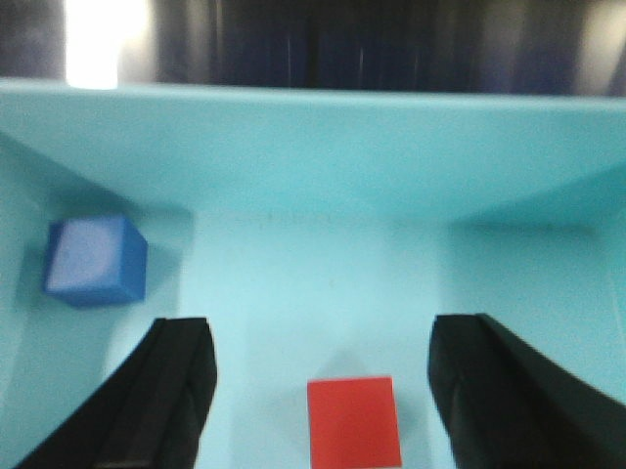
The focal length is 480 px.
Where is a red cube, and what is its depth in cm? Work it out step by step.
Position in the image: (353, 415)
Edges: (310, 426), (396, 421)
Apparent span = √((396 − 310)² + (426 − 421)²) = 86 px
Real span ≈ 3.4 cm
Depth = focal length × real span ÷ apparent span = 480 × 3.4 ÷ 86 = 19.0 cm
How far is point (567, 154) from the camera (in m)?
0.204
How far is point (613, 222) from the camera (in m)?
0.251
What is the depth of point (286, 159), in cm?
21.4
